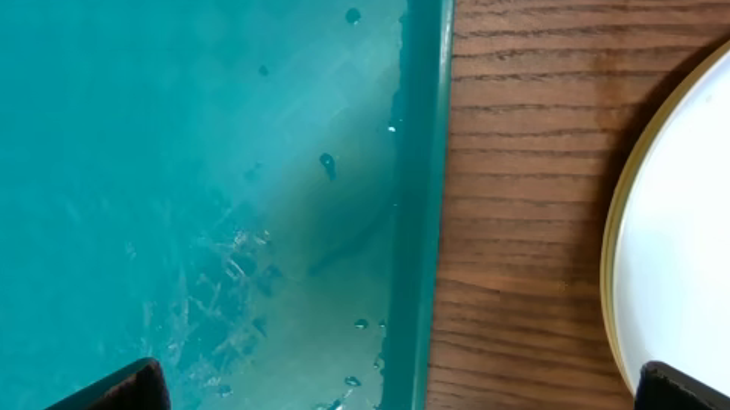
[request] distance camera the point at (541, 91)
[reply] about 7.0 inches
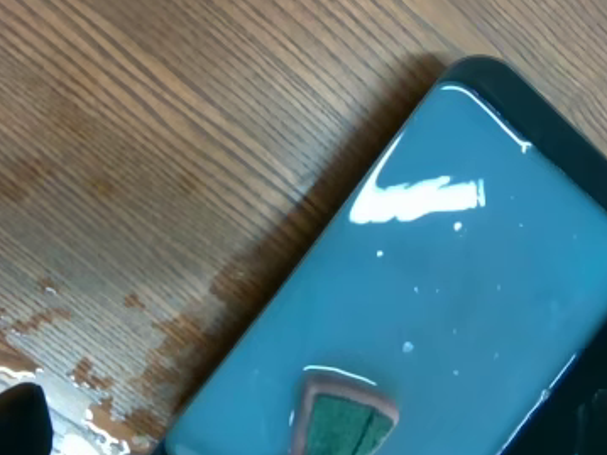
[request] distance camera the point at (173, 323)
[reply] about 11.4 inches
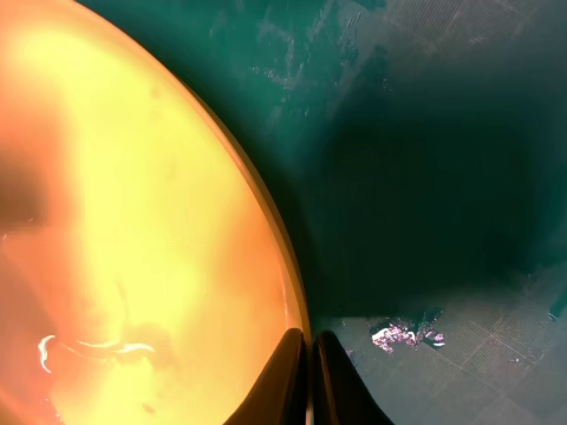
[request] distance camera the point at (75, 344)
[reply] about 5.8 inches
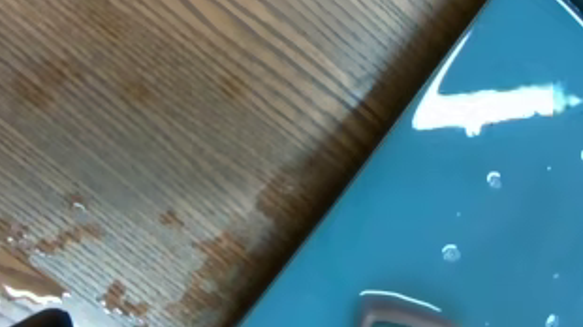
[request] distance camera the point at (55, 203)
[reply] about 11.5 inches
